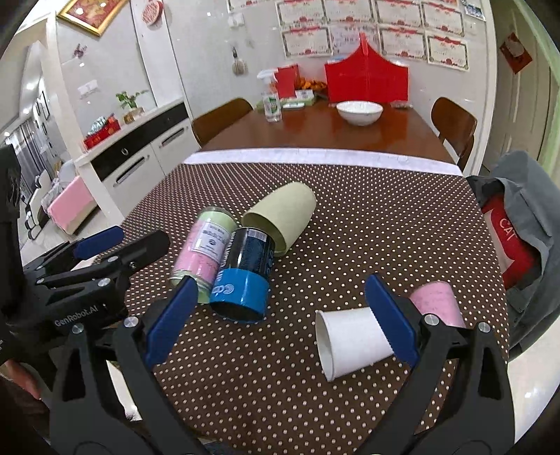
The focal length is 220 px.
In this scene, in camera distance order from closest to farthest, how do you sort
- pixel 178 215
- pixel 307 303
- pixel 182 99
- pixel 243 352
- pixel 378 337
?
pixel 378 337
pixel 243 352
pixel 307 303
pixel 178 215
pixel 182 99

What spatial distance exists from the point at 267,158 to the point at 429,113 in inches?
42.26

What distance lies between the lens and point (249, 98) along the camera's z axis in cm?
125.1

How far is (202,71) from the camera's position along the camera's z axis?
117.5 centimetres

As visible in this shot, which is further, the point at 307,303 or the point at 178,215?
the point at 178,215

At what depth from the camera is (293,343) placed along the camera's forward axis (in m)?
0.214

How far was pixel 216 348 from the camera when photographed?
218mm

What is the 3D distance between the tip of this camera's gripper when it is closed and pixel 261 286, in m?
0.108

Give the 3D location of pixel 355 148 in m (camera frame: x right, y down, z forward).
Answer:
(0.194, -0.179, 0.519)

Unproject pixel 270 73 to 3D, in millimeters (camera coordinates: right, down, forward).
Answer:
(-42, -549, 696)

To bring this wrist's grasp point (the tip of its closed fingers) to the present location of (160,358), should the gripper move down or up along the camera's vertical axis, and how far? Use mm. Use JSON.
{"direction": "down", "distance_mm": 20}

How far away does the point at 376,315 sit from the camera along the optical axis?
3.66 inches

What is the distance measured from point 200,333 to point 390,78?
1.129m

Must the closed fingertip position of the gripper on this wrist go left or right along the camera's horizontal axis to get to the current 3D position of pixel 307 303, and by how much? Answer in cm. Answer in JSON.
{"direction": "right", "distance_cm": 3.2}

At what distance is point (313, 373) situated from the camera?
18.3 cm

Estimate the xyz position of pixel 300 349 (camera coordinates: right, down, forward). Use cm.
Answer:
(2.2, 14.7, 20.7)

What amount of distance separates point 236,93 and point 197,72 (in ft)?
1.170

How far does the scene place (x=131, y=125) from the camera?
0.995m

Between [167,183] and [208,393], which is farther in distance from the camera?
[167,183]

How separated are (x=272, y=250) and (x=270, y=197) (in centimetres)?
7.4

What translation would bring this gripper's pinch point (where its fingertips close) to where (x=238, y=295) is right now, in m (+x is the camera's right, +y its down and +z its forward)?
(-0.044, 0.044, 0.076)

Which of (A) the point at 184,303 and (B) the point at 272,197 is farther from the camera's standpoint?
(B) the point at 272,197

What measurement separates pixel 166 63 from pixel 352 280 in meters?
1.802

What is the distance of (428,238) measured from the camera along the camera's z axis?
276 mm

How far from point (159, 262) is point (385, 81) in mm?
1093

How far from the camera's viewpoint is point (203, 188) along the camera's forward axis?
1.621 feet

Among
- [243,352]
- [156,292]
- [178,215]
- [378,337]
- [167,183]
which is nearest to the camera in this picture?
[378,337]
